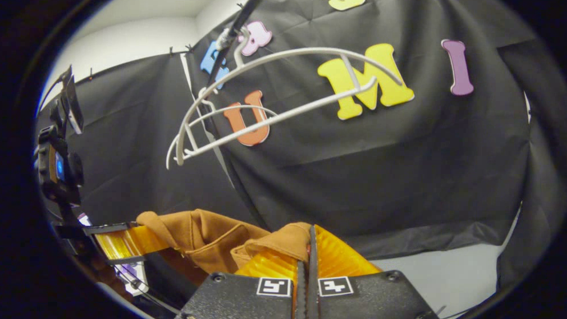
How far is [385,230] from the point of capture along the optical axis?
907 mm

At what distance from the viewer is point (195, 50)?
2.976 feet

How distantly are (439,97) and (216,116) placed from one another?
1181 millimetres

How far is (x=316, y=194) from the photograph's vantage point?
38.85 inches

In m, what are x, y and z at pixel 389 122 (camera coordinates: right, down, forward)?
(0.451, -0.182, 0.680)

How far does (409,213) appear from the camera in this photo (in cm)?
79.9

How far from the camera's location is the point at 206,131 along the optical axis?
107.4 centimetres

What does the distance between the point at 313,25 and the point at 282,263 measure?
3.176 feet

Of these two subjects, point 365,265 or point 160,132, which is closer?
point 365,265

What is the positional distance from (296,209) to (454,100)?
3.578 ft

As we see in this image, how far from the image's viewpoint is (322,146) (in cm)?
86.7

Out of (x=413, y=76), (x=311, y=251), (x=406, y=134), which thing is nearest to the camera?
(x=311, y=251)

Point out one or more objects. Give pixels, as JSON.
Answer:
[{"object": "brown garment", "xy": [201, 233]}, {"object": "white hangers", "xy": [280, 88]}]

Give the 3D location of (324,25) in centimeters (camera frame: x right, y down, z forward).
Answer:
(16.4, -71.0, 62.0)

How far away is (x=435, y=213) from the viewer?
2.379 ft

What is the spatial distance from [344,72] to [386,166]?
53.1 cm

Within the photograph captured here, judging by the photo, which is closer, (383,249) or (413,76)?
(413,76)

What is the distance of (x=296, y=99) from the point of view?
2.713ft
